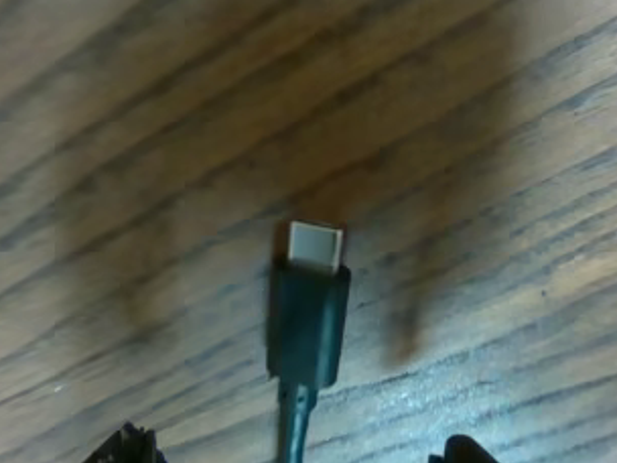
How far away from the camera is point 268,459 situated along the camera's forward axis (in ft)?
0.393

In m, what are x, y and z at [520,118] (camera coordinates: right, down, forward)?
(0.032, -0.017, 0.098)

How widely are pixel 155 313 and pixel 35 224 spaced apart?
0.024 meters

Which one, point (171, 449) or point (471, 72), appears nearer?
point (471, 72)

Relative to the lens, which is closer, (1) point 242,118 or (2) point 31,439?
(1) point 242,118

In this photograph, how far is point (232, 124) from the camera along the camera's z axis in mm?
99

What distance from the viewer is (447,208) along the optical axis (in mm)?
103

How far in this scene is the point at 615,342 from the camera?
0.110 metres

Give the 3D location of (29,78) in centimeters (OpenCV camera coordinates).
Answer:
(-4.1, -2.3, 9.7)

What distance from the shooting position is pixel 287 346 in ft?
0.341

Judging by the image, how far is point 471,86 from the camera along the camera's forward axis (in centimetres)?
9.6

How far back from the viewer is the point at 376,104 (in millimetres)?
97

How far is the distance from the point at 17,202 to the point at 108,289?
2.0 cm

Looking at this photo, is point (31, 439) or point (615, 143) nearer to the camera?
point (615, 143)

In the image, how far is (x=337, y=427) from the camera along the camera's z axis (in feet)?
0.385

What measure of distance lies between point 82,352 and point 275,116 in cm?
5.3

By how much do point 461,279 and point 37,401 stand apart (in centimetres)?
7.7

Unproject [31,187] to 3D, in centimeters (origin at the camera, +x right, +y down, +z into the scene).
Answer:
(-4.3, -0.7, 10.3)

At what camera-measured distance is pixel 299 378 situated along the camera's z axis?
105 mm

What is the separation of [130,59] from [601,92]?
0.069 metres

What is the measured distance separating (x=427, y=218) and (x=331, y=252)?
0.65 inches
